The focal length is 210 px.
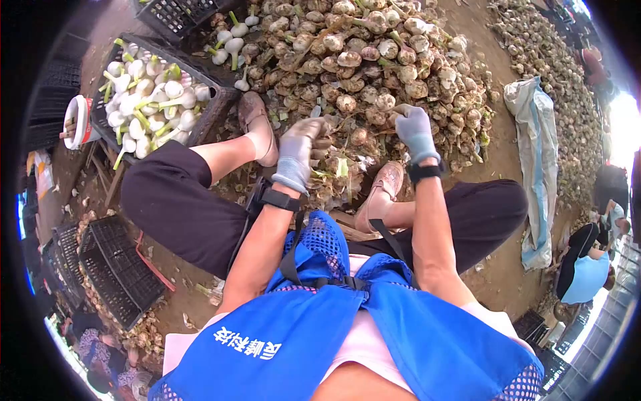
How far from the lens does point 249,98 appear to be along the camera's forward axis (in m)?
0.52

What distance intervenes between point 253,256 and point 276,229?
5.6cm

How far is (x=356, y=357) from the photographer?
4.62 inches

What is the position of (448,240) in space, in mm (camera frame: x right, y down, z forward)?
(190, 72, 302)

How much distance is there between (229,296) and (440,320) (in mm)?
284

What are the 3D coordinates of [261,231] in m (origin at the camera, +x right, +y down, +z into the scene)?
(-0.112, 0.051, 0.300)

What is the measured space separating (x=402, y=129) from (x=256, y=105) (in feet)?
1.34

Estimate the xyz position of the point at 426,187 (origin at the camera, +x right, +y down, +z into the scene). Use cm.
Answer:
(15.5, -1.6, 32.8)

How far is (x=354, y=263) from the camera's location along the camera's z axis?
31.2 centimetres

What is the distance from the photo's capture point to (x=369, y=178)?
0.63 meters

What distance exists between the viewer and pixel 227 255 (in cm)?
30.0

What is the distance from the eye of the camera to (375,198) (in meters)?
0.55

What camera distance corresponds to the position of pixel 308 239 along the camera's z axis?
11.62 inches

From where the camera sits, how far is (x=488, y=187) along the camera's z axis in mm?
329

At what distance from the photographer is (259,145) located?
1.653 feet
